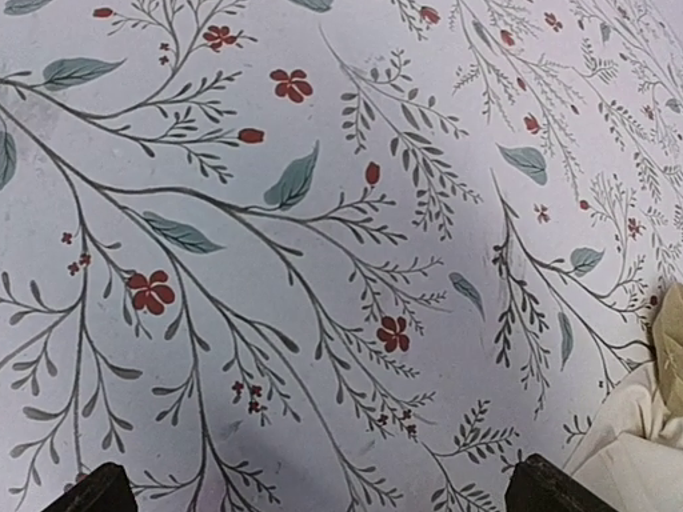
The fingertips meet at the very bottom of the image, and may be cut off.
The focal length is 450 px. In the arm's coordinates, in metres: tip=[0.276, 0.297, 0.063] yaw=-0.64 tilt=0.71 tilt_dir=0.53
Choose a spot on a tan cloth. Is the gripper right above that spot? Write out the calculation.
Tan cloth: at (658, 454)
Spot straight below the gripper: (270, 445)
Error right in the picture ~ 0.201 m
Error up in the picture ~ -0.037 m
Picture right, in the arm's axes = (cos(yaw), sin(yaw)) = (cos(-0.64), sin(-0.64)) = (0.802, -0.597)
Picture up, in the arm's axes = (-sin(yaw), cos(yaw)) = (0.597, 0.802)
Move = error right * picture right + error up * picture up = 0.201 * (0.802, -0.597) + (-0.037) * (0.597, 0.802) = (0.139, -0.150) m
Target = tip + move = (0.276, 0.297) + (0.139, -0.150) = (0.415, 0.147) m
Length of the move = sqrt(0.139**2 + (-0.150)**2) = 0.205 m
Lined up (within 0.02 m)? 0.205 >= 0.02, so no
